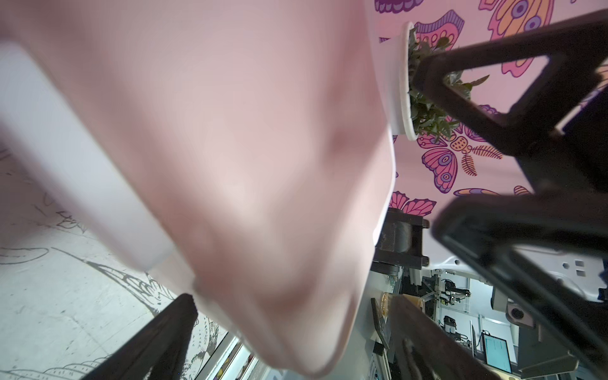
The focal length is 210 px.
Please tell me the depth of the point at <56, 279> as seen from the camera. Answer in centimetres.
12.8
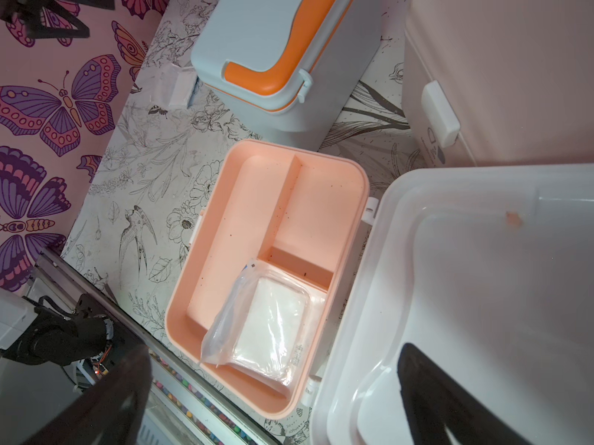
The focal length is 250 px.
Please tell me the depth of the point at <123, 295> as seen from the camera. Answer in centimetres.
45.0
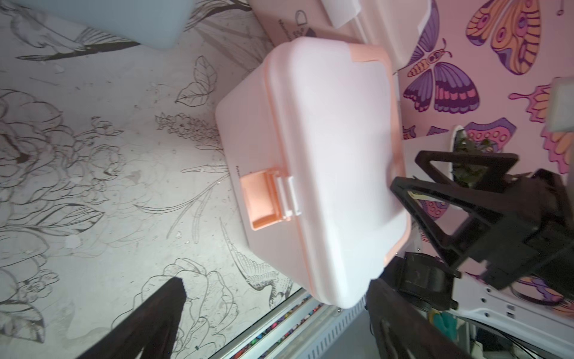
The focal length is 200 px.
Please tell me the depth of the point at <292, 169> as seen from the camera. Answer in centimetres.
15.4
